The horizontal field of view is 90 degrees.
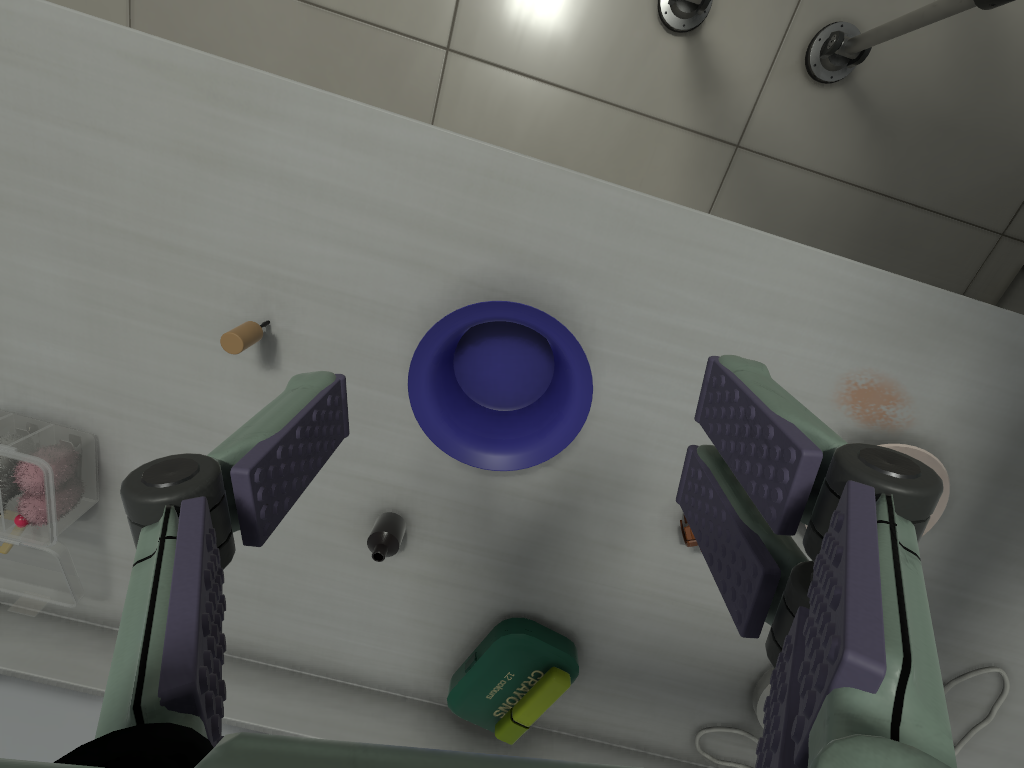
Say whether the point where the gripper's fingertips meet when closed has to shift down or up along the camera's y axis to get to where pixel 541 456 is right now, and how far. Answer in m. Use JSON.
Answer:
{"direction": "down", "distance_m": 0.043}

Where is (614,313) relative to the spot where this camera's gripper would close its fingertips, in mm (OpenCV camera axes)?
(80, -69, 278)

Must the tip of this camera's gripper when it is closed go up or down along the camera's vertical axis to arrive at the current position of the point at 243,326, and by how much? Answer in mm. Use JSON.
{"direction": "up", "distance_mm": 56}

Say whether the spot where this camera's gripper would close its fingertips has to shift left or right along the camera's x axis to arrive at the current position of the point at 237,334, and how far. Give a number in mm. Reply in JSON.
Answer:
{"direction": "left", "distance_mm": 199}

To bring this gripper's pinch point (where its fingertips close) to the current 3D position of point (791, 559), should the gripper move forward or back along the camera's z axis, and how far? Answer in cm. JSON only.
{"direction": "back", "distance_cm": 3.0}

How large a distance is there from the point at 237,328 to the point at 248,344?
0.54 inches

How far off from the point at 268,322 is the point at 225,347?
5.4cm

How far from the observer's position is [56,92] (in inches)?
14.20

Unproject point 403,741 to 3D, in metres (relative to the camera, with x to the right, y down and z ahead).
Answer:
(-0.117, 0.384, 0.549)

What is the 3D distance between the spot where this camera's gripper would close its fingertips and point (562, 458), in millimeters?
339

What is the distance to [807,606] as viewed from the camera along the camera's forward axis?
0.295 feet

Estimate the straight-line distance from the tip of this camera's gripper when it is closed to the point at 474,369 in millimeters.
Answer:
302

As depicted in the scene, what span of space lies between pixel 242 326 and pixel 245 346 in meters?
0.02

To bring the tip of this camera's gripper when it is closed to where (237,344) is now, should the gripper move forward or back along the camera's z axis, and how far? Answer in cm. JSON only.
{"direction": "forward", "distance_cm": 24.0}

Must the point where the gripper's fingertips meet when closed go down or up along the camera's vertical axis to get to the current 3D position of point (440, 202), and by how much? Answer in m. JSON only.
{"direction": "up", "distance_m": 0.148}

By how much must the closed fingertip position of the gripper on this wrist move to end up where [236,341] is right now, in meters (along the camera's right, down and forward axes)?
(-0.200, -0.044, 0.239)

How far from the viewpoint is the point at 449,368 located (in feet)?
1.37

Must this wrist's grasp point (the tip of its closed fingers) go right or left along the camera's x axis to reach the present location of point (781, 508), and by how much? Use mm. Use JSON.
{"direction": "right", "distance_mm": 47}

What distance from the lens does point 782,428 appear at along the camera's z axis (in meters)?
0.09

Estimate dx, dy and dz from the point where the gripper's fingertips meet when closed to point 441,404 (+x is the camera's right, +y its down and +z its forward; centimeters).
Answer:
(-5.6, 0.3, 26.6)
